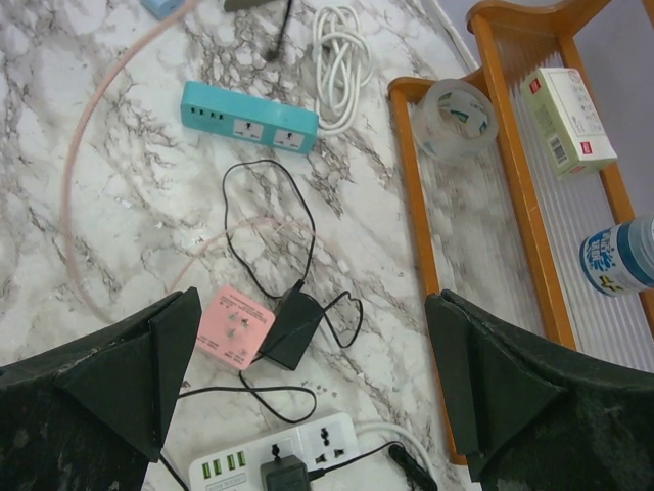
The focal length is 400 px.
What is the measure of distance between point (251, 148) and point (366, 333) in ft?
0.874

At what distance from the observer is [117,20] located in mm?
504

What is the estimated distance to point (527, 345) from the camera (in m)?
0.090

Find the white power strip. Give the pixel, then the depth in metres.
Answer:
(342, 434), 0.396 metres

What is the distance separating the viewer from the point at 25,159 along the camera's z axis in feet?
1.383

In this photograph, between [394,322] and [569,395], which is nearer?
[569,395]

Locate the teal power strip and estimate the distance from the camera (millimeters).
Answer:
(250, 117), 458 millimeters

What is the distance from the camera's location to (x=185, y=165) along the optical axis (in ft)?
1.541

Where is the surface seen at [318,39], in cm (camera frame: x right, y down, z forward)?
(-1.6, -28.4, 54.2)

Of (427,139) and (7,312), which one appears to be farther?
(427,139)

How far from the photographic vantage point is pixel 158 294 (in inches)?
16.43

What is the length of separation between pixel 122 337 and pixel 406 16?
0.713m

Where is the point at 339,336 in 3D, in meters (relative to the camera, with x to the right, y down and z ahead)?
(0.011, 0.100, 0.458)

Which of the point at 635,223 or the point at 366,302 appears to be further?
the point at 366,302

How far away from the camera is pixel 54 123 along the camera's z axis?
44.2cm

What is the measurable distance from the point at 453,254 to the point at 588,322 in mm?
188

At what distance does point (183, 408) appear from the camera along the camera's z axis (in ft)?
1.283

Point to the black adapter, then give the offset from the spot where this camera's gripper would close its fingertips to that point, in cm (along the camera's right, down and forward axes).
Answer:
(294, 325), offset (-2.9, 5.8, 25.1)

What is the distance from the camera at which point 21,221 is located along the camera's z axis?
1.319 ft

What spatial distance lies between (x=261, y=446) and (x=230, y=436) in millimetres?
41
